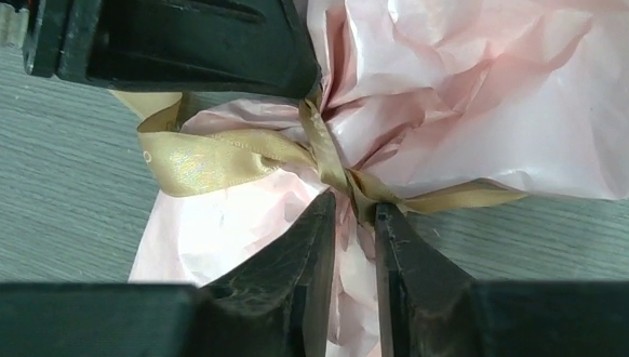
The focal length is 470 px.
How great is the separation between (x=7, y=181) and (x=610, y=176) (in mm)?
305

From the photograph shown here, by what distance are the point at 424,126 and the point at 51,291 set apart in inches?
4.68

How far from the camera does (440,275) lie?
0.085 m

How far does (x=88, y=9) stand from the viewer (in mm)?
102

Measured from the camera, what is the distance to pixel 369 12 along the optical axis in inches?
5.17

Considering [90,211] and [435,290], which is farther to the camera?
[90,211]

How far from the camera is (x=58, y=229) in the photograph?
0.274m

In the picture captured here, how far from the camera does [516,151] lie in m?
0.120

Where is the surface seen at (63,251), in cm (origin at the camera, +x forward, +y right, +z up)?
(27.4, -13.8, -4.0)

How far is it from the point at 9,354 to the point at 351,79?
0.394 ft

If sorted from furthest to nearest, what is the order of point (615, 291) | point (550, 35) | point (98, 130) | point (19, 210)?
point (19, 210)
point (98, 130)
point (550, 35)
point (615, 291)

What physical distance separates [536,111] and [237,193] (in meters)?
0.107

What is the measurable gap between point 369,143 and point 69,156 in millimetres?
192

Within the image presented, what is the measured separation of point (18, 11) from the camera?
9.7 centimetres

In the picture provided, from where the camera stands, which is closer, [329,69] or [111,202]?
[329,69]

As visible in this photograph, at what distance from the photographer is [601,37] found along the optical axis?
11.2cm

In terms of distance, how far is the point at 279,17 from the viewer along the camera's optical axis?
5.58 inches

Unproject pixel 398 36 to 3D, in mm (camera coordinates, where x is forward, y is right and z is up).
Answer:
(133, 25, 41)

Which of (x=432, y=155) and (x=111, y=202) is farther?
(x=111, y=202)

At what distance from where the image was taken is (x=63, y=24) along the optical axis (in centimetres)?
10.2

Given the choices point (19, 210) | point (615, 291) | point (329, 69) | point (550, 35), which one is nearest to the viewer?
point (615, 291)

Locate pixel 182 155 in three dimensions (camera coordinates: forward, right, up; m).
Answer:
(0.160, -0.043, 0.008)

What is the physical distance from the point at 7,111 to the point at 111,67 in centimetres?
20.6
